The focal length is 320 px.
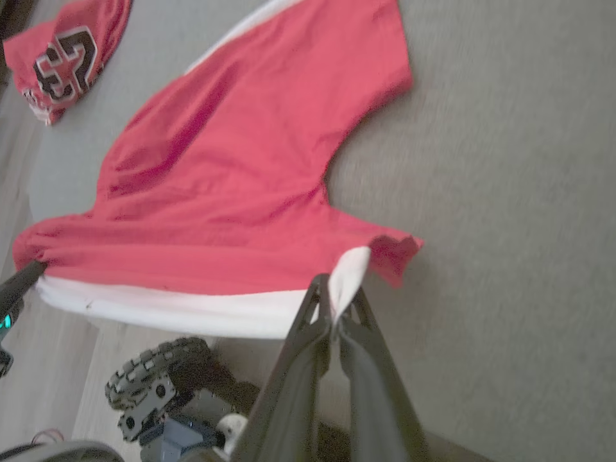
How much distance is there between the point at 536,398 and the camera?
0.168 meters

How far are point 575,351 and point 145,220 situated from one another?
1.057 feet

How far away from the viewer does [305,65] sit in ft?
0.800

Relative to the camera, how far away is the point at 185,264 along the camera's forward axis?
228 millimetres

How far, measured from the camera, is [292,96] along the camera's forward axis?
24.7 cm

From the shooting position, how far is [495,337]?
179 mm

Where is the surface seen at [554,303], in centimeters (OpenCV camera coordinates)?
(13.9, 4.1, 16.4)

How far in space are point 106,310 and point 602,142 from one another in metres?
0.325

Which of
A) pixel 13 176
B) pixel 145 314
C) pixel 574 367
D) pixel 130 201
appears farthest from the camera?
pixel 13 176

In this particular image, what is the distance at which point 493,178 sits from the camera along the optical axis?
7.07 inches

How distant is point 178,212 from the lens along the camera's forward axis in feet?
0.888

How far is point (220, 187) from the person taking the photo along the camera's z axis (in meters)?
0.265

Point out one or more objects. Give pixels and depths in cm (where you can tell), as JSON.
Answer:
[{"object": "shorts", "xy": [227, 167], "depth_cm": 26.5}, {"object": "roller-studded wheel", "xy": [144, 366]}]

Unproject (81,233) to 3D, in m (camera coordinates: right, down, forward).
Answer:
(-0.194, 0.003, 0.283)

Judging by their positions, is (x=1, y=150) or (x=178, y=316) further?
(x=1, y=150)

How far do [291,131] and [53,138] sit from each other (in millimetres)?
366

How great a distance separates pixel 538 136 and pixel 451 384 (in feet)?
0.519

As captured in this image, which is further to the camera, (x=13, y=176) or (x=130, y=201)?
(x=13, y=176)
